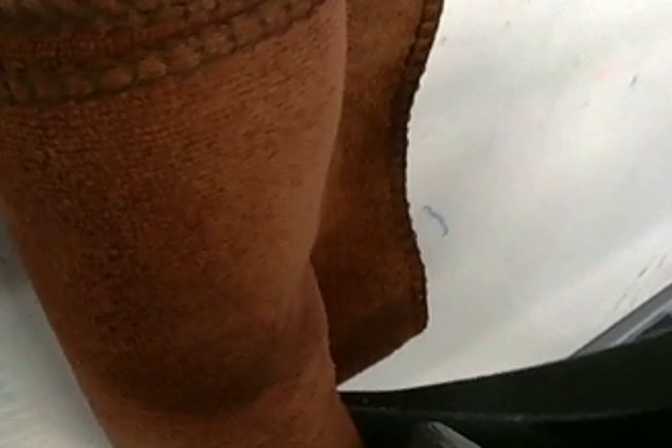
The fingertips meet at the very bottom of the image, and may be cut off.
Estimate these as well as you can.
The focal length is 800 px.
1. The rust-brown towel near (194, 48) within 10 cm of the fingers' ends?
Yes
